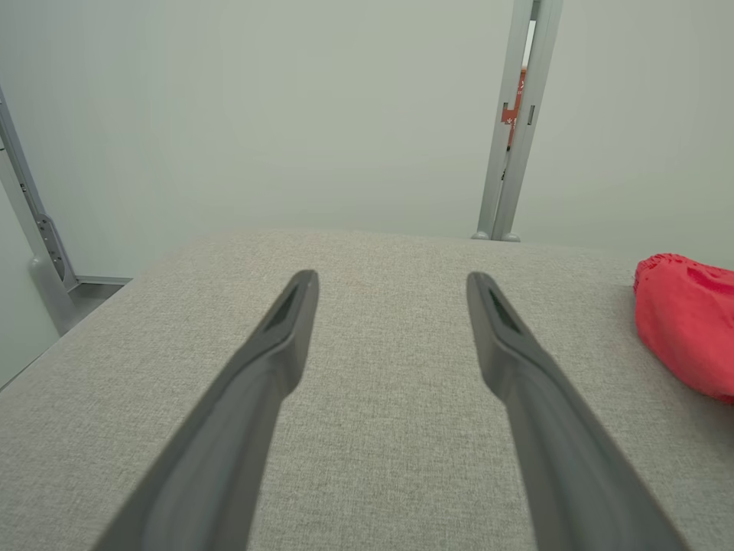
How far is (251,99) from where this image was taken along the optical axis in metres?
0.694

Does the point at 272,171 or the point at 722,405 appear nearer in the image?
the point at 722,405

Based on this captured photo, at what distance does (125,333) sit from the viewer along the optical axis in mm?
320

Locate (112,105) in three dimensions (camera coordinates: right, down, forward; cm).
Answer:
(-49.5, -32.9, 71.7)

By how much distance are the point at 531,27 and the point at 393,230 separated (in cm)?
44.3

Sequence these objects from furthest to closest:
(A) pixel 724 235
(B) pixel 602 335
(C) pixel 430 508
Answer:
1. (A) pixel 724 235
2. (B) pixel 602 335
3. (C) pixel 430 508

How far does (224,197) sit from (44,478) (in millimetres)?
663

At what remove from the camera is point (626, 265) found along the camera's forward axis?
1.368ft

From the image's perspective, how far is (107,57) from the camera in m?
0.673

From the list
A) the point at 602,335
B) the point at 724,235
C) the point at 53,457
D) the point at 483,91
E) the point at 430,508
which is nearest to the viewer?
the point at 430,508

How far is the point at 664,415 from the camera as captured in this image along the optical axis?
0.235 metres

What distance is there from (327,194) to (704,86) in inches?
28.43

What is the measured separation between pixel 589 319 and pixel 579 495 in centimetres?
31.0

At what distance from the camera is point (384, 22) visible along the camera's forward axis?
24.19 inches

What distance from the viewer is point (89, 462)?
21.9 centimetres

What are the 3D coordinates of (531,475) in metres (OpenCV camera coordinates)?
(0.030, 0.036, 0.067)

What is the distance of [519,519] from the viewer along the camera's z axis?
0.625ft

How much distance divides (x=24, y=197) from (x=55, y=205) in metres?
0.234

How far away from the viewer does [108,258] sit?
2.955 ft

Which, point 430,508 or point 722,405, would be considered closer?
point 430,508

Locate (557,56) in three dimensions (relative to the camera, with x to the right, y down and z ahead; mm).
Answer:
(330, -380, 616)

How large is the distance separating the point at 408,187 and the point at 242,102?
14.00 inches

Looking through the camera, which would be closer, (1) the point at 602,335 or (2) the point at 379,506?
(2) the point at 379,506
